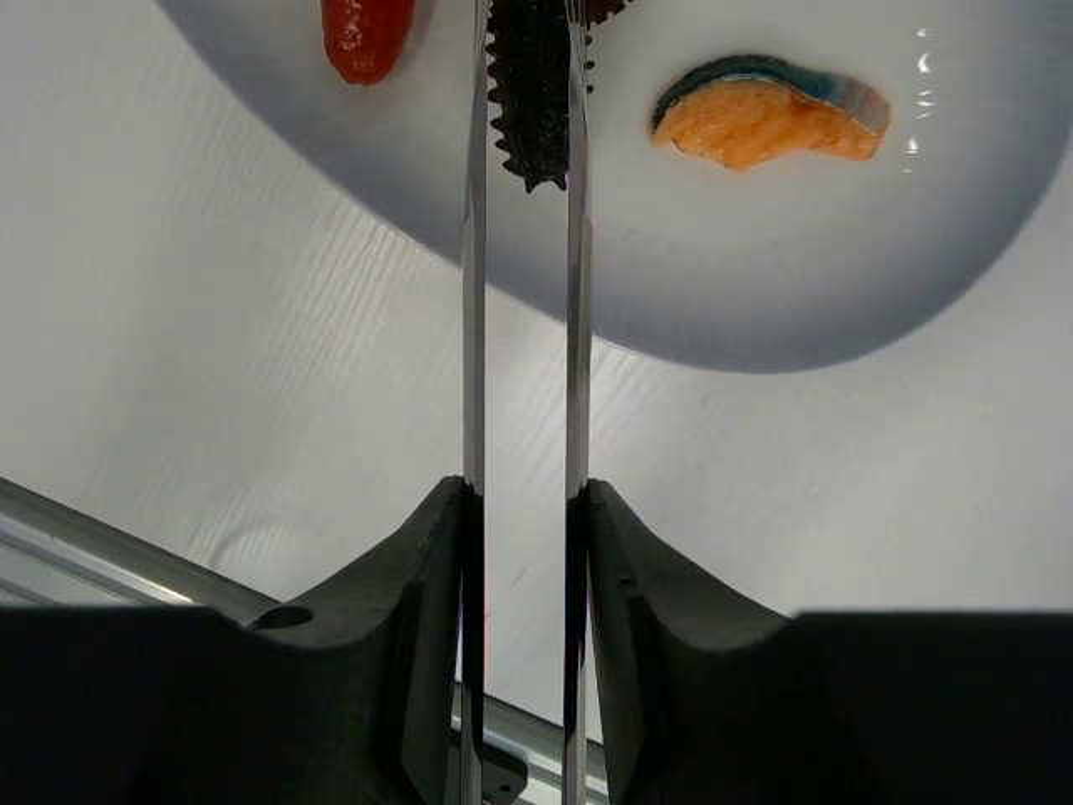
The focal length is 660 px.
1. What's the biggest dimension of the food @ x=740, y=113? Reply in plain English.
At its longest, the food @ x=740, y=113 measures roughly 7.9 centimetres.
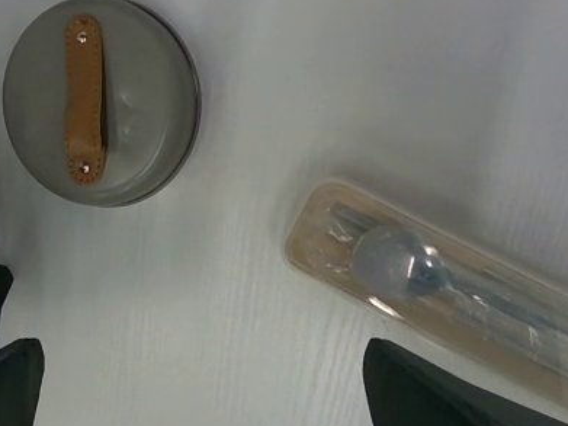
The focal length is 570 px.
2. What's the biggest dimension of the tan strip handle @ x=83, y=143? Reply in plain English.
At its longest, the tan strip handle @ x=83, y=143 measures roughly 8.2 centimetres.
